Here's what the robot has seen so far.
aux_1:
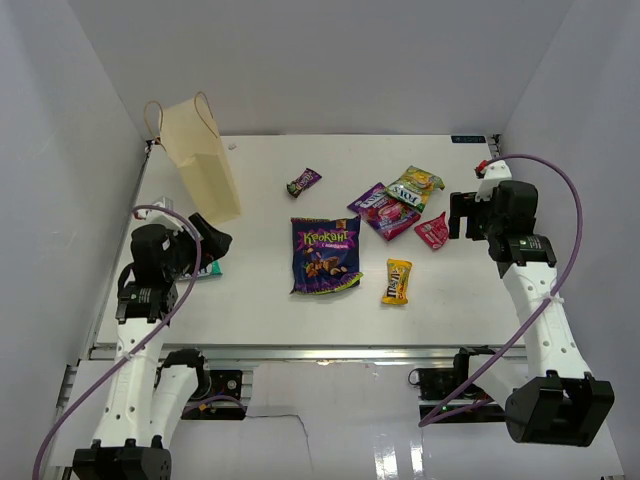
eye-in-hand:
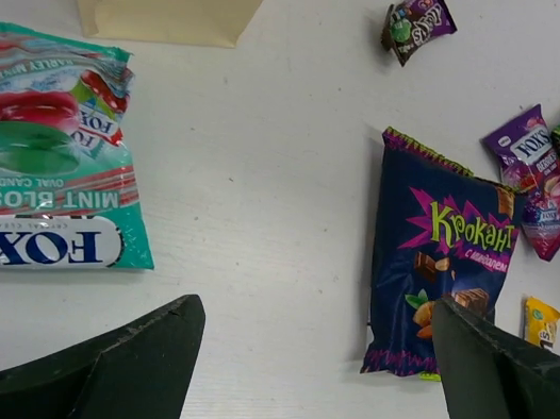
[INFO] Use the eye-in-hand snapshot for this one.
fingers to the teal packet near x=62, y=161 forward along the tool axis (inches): 4.8
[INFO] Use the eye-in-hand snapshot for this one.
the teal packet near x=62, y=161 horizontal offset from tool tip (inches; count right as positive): -6.2
